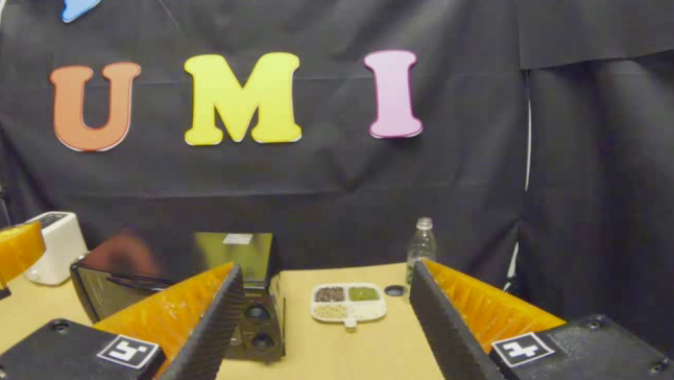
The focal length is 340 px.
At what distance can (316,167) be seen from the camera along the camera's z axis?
98.8 centimetres

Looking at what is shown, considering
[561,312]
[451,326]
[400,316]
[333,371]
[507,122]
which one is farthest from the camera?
[507,122]

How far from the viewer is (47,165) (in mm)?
735

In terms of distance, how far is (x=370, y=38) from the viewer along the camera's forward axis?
939mm

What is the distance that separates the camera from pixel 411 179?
40.02 inches

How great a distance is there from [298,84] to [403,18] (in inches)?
16.86

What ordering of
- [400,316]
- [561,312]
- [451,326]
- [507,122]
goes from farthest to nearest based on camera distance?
[507,122] → [561,312] → [400,316] → [451,326]

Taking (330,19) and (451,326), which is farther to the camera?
(330,19)

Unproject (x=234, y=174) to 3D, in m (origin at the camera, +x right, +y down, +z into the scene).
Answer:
(-0.303, -0.045, 0.955)

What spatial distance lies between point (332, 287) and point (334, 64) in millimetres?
716

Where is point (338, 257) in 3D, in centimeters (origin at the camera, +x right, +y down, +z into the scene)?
(0.6, 24.3, 103.7)

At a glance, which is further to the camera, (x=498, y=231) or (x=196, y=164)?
(x=498, y=231)

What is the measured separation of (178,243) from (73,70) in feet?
2.38

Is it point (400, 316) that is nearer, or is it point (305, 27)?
point (400, 316)

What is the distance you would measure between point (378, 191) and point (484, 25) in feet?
2.43

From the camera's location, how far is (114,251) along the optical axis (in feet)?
1.70

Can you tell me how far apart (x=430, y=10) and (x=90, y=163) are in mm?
1234

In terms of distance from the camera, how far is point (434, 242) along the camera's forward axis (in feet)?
2.18

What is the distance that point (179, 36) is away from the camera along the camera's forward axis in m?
0.83

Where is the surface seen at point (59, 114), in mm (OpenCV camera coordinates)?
(-847, -217, 728)

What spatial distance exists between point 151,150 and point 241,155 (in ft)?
0.92

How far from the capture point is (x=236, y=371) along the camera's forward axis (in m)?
0.49

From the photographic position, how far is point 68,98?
73.1 centimetres
